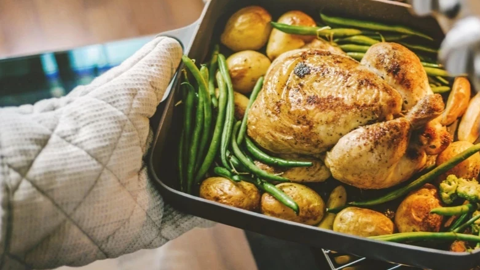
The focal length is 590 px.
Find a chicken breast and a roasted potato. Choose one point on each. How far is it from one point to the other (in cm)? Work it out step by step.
Chicken breast: at (316, 102), depth ≈ 53.8 cm
Roasted potato: at (300, 171), depth ≈ 56.5 cm
Difference in the image plane ≈ 6.5 cm
Depth difference = 56.5 - 53.8 = 2.7 cm
Straight-line distance = sqrt(difference in the image plane^2 + depth difference^2) = sqrt(6.5^2 + 2.7^2) = 7.0 cm
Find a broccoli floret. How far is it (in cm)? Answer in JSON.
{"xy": [461, 190], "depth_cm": 53.5}
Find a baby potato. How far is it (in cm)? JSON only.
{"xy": [300, 198], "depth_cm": 54.7}
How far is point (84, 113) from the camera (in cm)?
50.4
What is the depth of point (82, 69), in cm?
72.1
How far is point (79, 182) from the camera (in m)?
0.48
